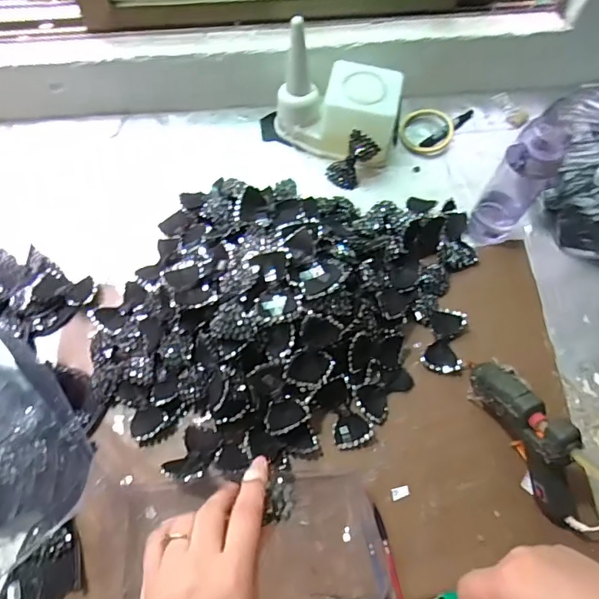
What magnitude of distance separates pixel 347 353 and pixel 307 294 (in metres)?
0.106

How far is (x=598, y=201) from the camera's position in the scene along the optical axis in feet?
2.447

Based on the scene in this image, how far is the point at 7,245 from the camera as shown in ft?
2.431

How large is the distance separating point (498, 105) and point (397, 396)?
23.00 inches

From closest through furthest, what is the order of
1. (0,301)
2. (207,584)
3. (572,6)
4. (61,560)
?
1. (207,584)
2. (61,560)
3. (0,301)
4. (572,6)

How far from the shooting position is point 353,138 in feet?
2.628

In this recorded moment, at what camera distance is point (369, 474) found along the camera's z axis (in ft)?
2.118

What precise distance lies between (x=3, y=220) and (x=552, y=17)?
3.134 feet

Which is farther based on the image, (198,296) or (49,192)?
(49,192)

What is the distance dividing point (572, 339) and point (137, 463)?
64.0cm

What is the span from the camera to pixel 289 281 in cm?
61.3

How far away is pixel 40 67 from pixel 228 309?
0.535 meters

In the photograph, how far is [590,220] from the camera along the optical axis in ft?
2.487

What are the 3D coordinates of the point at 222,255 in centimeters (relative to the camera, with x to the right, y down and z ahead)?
(-10.5, -5.9, 66.9)

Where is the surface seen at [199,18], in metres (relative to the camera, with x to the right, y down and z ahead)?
(-0.162, -0.457, 0.806)

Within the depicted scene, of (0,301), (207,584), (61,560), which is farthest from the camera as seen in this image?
(0,301)

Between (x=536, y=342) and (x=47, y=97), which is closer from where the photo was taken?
(x=536, y=342)

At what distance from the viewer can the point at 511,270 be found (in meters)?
0.776

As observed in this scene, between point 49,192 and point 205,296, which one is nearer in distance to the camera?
point 205,296

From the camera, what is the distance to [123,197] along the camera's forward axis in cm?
79.6

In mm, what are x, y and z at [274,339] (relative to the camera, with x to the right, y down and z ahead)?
(-31, 50, 618)

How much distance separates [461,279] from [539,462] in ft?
0.965

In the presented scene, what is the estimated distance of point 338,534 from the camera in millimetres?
618
